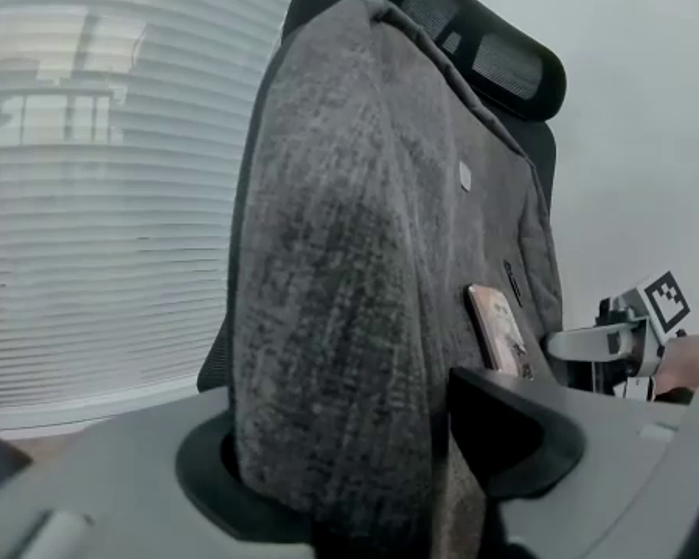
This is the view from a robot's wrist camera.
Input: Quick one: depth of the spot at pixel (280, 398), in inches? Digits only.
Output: 2.7
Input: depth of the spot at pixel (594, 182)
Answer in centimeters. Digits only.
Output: 29.5
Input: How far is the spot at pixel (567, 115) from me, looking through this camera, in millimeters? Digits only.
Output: 297
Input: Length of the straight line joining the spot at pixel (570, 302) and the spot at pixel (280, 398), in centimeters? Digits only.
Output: 56.8
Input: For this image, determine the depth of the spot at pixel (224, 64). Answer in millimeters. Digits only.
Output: 209
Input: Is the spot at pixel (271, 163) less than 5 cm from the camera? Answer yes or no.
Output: No
